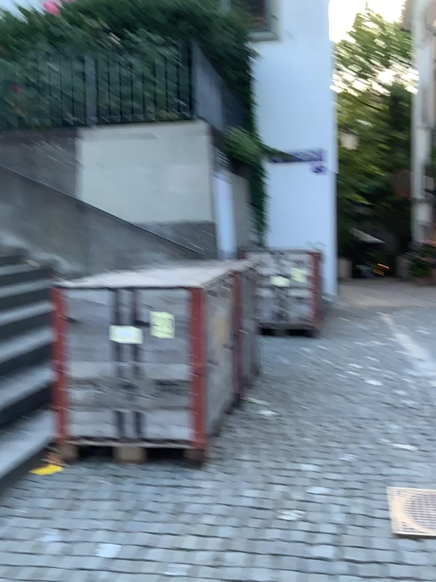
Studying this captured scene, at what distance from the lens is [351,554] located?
2848 mm

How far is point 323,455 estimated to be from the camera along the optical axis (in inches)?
156

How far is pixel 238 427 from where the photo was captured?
4.47 metres

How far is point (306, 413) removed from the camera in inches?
186

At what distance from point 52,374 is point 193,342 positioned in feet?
2.56

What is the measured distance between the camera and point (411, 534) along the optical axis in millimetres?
3020

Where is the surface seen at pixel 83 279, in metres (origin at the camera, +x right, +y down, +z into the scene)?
(-0.72, -0.06, 3.96)

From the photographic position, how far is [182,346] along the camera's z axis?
380 centimetres

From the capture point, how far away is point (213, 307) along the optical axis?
4.07 metres

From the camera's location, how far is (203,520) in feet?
10.4

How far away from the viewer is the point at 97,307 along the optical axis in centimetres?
385

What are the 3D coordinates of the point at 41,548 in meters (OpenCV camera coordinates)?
(-0.68, 0.99, 2.87)

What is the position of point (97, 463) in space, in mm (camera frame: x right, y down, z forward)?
(-625, 894, 3878)
